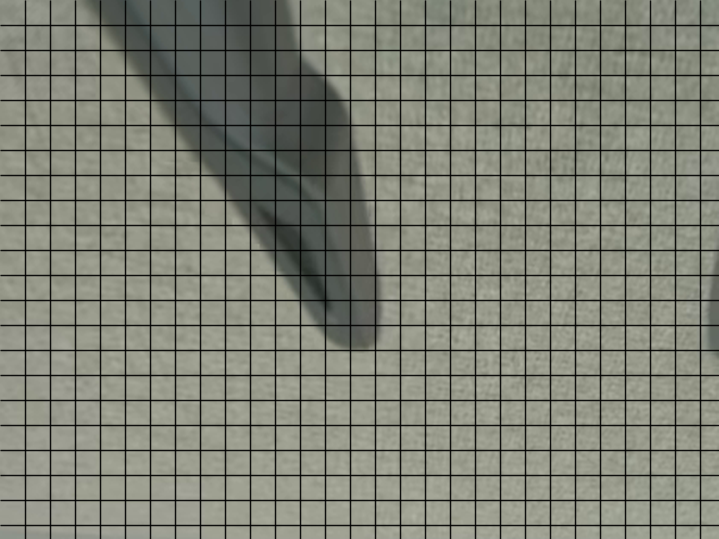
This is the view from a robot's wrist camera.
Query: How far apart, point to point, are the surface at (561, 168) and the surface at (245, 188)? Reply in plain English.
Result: About 4 in, straight-line.
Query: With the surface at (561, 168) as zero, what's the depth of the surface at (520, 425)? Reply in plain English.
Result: About 3 in further away.
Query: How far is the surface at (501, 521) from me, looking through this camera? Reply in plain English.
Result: Approximately 12 in.
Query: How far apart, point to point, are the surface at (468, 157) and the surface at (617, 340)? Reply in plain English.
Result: My estimate is 3 in.
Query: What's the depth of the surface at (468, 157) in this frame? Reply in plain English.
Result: Roughly 7 in.
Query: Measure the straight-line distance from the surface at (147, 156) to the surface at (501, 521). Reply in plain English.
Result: The distance is about 8 in.
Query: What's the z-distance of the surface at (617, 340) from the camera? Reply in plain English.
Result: About 8 in.
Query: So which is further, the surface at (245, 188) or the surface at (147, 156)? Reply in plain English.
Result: The surface at (147, 156), it's more distant.
